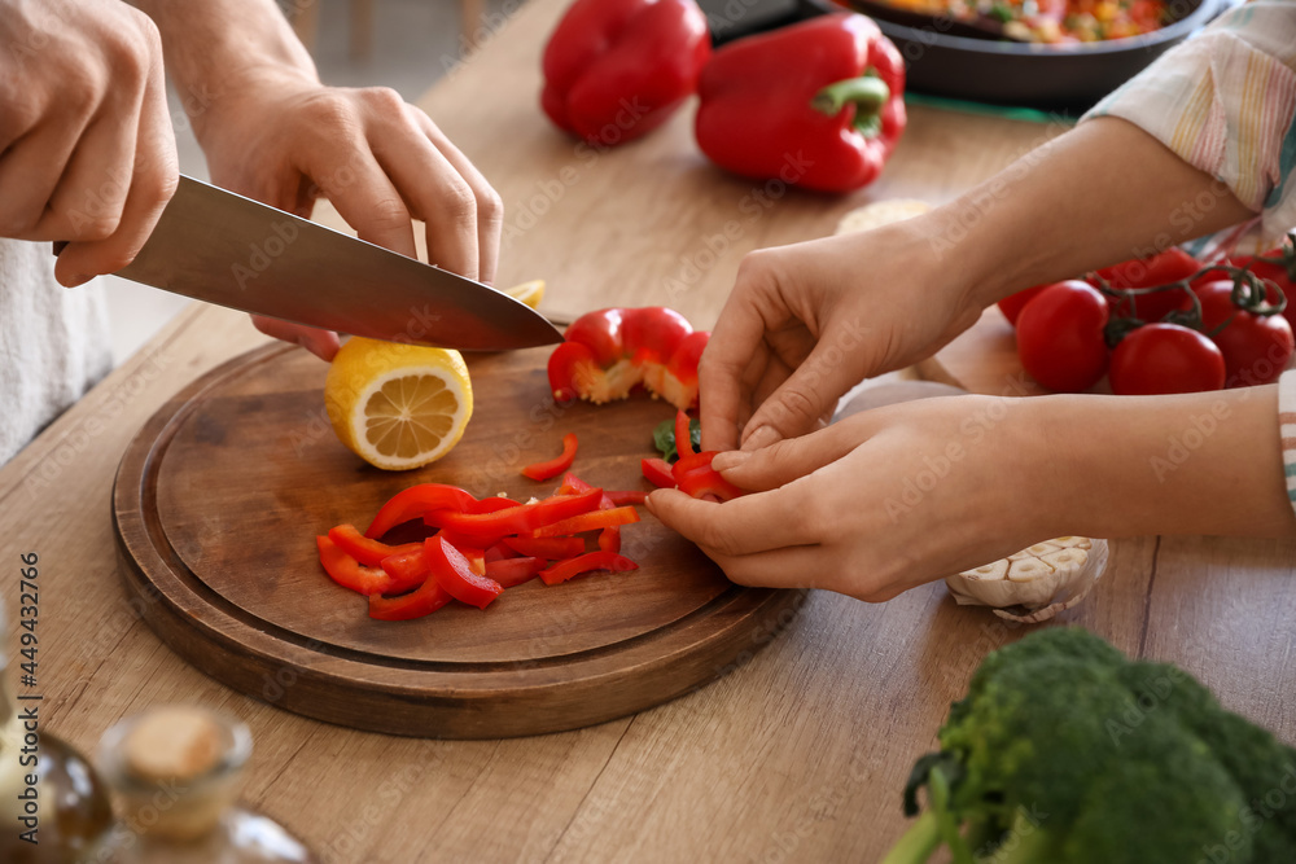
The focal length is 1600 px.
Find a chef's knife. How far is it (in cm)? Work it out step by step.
Location: (320, 277)
Endpoints: (56, 246), (561, 340)
Size in pixels = sqrt((561 - 56)**2 + (340 - 246)**2) = 514 px
Physical size ~ 20.4 cm
Depth = focal length * physical size / size in pixels = 1600 * 20.4 / 514 = 63.5 cm
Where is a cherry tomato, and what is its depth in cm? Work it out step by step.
Location: (1165, 362)
Endpoints: (1112, 364), (1222, 360)
Size in pixels = sqrt((1222 - 1112)**2 + (364 - 360)**2) = 110 px
Physical size ~ 4.9 cm
Depth = focal length * physical size / size in pixels = 1600 * 4.9 / 110 = 71.3 cm
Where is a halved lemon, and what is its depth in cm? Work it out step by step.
Location: (398, 402)
Endpoints: (324, 387), (471, 415)
Size in pixels = sqrt((471 - 324)**2 + (415 - 387)**2) = 150 px
Physical size ~ 6.2 cm
Depth = focal length * physical size / size in pixels = 1600 * 6.2 / 150 = 66.1 cm
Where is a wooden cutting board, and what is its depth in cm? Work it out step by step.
Location: (439, 666)
Endpoints: (113, 500), (771, 635)
Size in pixels = sqrt((771 - 113)**2 + (635 - 500)**2) = 672 px
Physical size ~ 25.5 cm
Depth = focal length * physical size / size in pixels = 1600 * 25.5 / 672 = 60.7 cm
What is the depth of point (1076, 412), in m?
0.563
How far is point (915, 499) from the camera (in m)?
0.563
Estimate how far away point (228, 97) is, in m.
0.679
